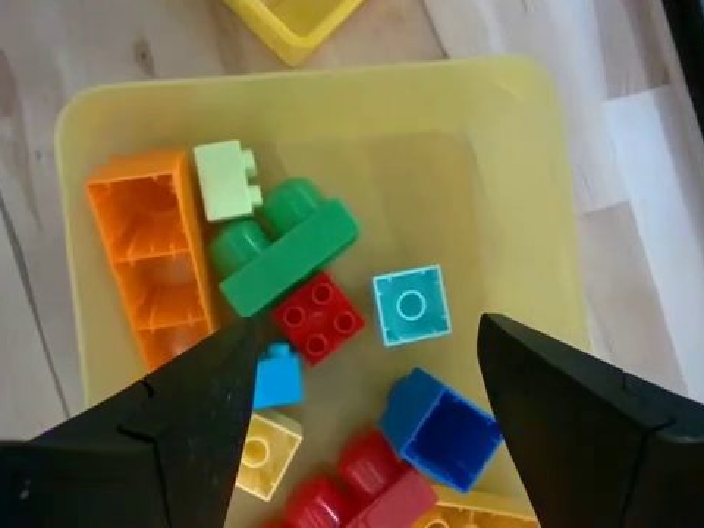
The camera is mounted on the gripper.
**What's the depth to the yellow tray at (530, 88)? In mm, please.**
194 mm

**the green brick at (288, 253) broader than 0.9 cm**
yep

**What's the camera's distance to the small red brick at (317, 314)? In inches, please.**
8.4 in

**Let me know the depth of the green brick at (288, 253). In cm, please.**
20.2 cm

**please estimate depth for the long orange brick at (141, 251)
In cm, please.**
18.3 cm

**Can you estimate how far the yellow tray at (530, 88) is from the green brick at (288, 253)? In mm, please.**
120 mm

